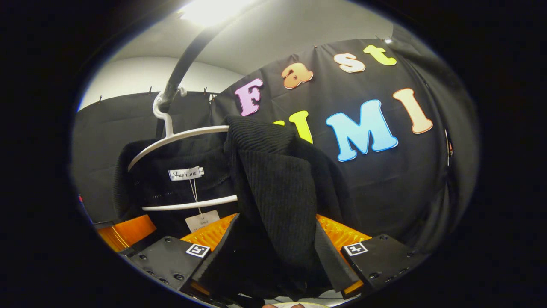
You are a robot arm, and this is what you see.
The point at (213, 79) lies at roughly 192 cm from the camera.
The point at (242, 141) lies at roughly 13 cm from the camera.
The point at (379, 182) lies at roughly 56 cm from the camera.
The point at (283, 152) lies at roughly 13 cm from the camera.
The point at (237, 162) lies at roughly 13 cm from the camera.
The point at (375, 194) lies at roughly 57 cm from the camera.
